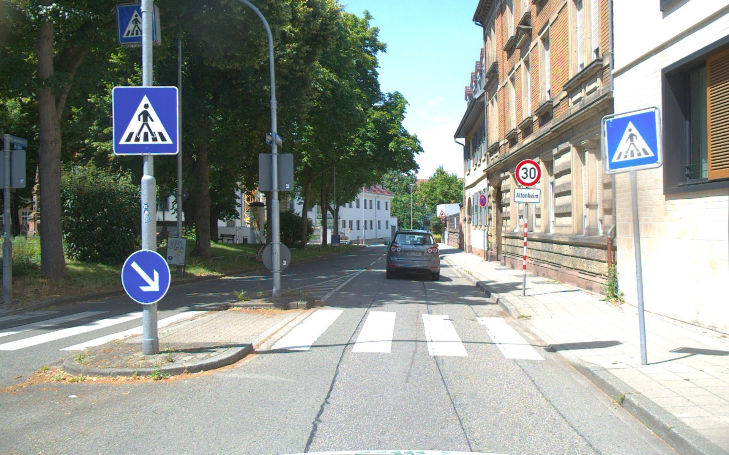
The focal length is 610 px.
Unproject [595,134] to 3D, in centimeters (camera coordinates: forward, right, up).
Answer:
(1369, 503, 192)

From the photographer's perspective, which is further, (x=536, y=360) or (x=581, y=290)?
(x=581, y=290)

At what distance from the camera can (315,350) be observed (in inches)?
308

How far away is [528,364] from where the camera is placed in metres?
7.53

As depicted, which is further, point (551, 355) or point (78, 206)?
point (78, 206)

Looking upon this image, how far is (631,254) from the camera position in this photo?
39.4 feet

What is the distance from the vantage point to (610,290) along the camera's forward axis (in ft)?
41.2

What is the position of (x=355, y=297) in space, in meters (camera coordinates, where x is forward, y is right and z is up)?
(14.24, -0.36, -1.64)

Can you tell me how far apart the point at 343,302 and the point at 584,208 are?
6.04 m

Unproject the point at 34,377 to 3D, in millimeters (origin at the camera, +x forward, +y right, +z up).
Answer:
(6409, -3510, -1538)

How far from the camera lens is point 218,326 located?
32.6ft

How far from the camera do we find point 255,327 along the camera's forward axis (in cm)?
977

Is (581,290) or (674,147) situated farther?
(581,290)

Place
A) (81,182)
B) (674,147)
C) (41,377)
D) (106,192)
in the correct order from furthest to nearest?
(81,182) > (106,192) > (674,147) > (41,377)

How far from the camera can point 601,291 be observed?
1238 centimetres

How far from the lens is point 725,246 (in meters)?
8.93

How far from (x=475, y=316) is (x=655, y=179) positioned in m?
4.05

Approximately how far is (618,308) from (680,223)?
2.31 meters

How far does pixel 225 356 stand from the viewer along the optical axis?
6.94 metres

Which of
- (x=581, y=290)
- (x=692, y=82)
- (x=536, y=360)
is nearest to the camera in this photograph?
(x=536, y=360)

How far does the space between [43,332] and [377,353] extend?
5.57 meters

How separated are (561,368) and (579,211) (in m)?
9.00

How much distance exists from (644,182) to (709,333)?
3.30 metres
